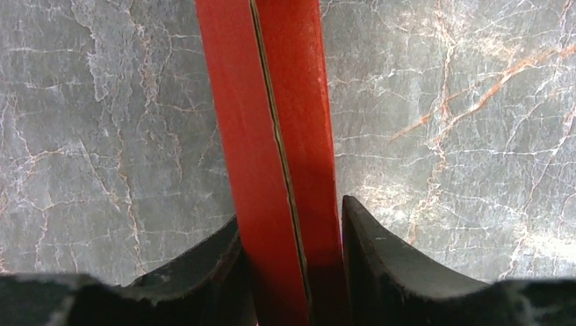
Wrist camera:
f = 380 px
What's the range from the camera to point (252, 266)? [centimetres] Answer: Approx. 10.1 cm.
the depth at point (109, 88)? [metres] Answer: Approx. 0.167 m.
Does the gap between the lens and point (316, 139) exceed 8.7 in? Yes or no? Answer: No.
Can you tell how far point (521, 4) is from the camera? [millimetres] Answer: Approx. 153 mm.
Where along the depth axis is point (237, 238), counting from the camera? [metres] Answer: Approx. 0.103 m.
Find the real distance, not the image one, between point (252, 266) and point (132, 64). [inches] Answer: Approx. 4.3 in.
